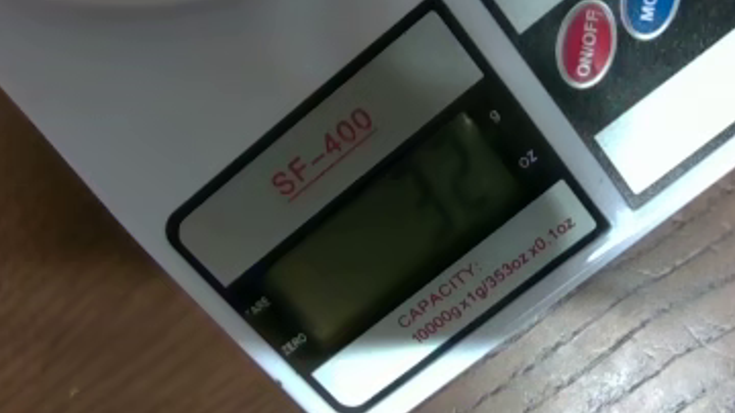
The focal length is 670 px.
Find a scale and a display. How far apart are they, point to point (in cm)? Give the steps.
Scale: at (388, 135), depth: about 12.4 cm
Display: at (444, 195), depth: about 12.8 cm
Difference in the image plane: about 1.5 cm
Depth difference = 12.8 - 12.4 = 0.4 cm
Distance = sqrt(difference in the image plane^2 + depth difference^2) = sqrt(1.5^2 + 0.4^2) = 1.6 cm
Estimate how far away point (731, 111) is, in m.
0.127
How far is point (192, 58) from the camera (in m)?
0.119
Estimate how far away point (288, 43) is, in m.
0.119
